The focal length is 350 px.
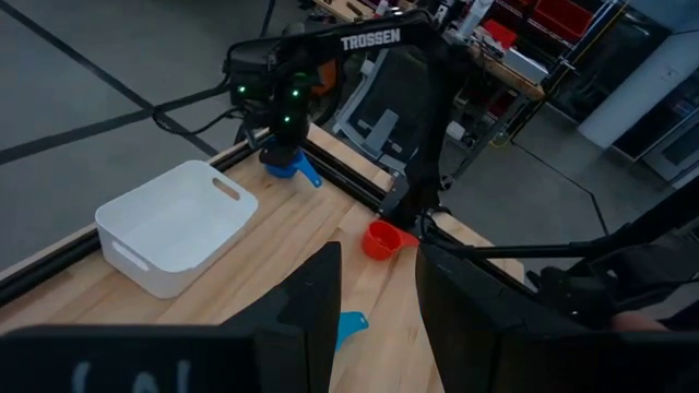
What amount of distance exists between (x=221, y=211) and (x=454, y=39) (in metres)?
0.469

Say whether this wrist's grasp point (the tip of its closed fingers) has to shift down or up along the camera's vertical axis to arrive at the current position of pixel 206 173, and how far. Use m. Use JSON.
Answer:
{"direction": "up", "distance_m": 0.064}

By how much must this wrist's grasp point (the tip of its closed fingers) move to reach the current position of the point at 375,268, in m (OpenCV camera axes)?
(0.036, 0.116, 0.595)

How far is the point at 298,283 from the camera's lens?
0.076 m

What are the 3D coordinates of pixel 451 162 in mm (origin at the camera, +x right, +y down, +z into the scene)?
(862, -327, 3056)

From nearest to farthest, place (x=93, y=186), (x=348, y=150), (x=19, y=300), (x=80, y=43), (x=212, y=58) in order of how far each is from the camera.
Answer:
1. (x=19, y=300)
2. (x=348, y=150)
3. (x=93, y=186)
4. (x=80, y=43)
5. (x=212, y=58)

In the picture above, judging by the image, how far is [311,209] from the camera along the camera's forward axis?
74.4 cm

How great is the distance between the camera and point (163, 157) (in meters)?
1.975

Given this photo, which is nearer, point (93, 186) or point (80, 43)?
point (93, 186)

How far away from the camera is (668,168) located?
520.9 cm

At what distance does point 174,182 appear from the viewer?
0.559 m

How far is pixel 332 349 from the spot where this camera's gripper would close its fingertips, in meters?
0.032

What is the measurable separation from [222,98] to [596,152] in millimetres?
5346

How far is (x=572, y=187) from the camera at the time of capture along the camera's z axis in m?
4.293

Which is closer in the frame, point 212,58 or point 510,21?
point 212,58

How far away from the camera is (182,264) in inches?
20.63

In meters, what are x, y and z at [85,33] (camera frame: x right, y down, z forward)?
(-1.890, -1.184, 2.483)

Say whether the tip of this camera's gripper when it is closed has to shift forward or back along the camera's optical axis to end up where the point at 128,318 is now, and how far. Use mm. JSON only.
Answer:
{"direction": "forward", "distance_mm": 335}

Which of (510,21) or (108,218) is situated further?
(510,21)

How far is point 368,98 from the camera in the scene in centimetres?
212.1

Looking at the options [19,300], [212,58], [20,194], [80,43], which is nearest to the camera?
[19,300]

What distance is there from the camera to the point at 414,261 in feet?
2.530

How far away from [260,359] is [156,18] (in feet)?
12.628

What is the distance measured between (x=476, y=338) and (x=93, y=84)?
2.736m

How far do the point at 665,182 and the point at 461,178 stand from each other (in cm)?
460.4

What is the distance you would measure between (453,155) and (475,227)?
0.773 meters

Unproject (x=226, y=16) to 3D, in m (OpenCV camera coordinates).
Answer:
(-1.340, -1.960, 3.756)
